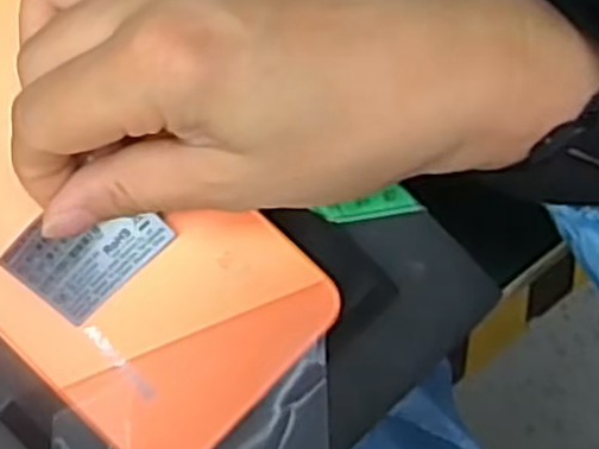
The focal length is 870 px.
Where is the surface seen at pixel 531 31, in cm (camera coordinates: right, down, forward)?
(5.0, -4.4, 21.2)

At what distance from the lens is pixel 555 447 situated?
3.560 ft

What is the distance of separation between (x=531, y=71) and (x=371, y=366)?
86 millimetres

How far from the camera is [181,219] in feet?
0.823

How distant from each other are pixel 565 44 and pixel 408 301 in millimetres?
76

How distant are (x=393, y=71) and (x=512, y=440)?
37.27 inches

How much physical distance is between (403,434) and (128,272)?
0.903 ft

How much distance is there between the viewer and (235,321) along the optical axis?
253 mm

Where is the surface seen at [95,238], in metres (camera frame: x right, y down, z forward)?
(-0.057, 0.004, 0.240)

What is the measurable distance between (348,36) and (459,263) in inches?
3.14

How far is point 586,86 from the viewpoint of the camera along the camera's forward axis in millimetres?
212

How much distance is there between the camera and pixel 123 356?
9.78 inches

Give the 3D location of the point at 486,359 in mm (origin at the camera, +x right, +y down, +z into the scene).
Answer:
(196, 147, 1069)

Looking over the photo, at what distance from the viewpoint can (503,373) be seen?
107.8 centimetres

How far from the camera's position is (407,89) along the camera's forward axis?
20.2 cm

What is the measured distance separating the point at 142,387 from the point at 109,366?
0.036 feet

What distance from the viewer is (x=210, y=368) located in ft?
0.828

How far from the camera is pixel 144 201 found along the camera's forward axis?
0.218 metres
